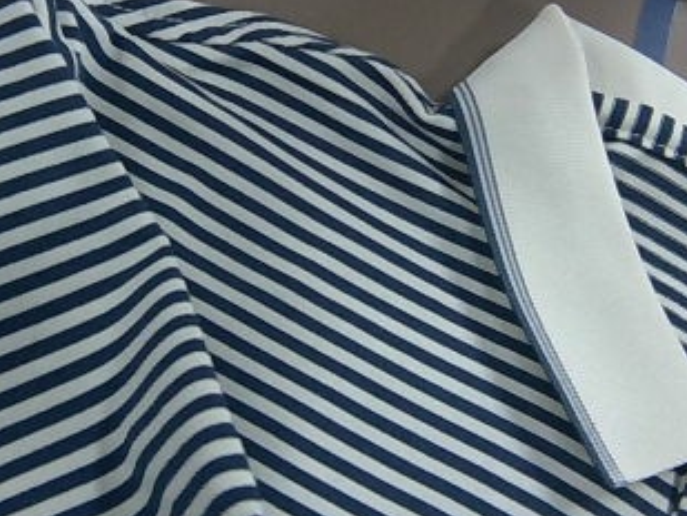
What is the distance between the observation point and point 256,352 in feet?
0.74

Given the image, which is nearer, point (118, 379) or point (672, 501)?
point (118, 379)

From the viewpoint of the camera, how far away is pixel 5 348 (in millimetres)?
202

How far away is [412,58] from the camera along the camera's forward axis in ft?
0.89

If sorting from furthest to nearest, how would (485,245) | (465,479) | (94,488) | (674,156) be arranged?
(674,156) → (485,245) → (465,479) → (94,488)

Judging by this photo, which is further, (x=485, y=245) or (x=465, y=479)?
(x=485, y=245)

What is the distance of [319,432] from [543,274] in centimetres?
6.8

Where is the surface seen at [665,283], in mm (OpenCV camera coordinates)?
(82, 6, 270)

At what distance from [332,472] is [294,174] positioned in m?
0.07

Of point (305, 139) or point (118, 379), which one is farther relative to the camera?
point (305, 139)

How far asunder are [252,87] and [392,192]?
4.2 centimetres

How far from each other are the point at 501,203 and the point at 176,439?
0.10 metres

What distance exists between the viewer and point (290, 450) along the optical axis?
8.59 inches

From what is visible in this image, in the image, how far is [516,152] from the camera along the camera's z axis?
0.25m

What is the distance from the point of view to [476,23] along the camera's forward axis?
0.918ft

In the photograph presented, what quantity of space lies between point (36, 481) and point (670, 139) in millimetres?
178

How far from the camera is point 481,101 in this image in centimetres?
25.5

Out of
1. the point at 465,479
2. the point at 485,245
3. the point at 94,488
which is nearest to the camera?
the point at 94,488

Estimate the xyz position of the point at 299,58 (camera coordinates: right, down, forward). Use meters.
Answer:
(-0.011, -0.048, 0.249)

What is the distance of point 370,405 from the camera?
23.0 cm

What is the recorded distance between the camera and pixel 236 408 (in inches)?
8.61

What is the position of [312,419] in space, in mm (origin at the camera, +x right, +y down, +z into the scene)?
(-7, 34, 223)

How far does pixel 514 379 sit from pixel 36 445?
10.8 centimetres
